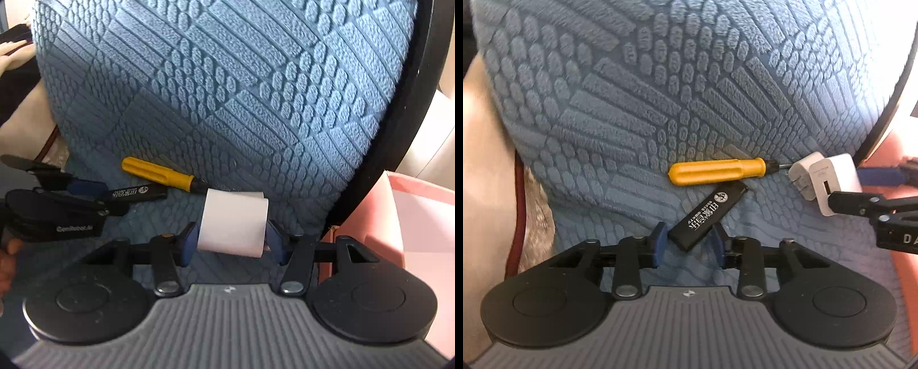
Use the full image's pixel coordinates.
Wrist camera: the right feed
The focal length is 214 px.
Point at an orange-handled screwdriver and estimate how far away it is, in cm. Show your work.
Pixel: (716, 172)
Edges: (728, 159), (730, 181)
Apparent size = sqrt((730 - 728)**2 + (181 - 159)**2) = 22 px
True size ~ 1.8 cm
Distance = focal length * true size / apparent size = 214 * 1.8 / 22 = 17.5 cm
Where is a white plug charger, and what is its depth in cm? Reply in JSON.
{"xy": [830, 182], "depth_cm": 16.1}
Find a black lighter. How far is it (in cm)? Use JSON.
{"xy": [707, 216], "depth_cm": 15.9}
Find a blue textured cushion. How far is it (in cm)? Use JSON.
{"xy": [690, 85], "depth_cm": 11.1}
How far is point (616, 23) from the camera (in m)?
0.071
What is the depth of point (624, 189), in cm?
14.7
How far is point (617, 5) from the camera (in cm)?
6.4
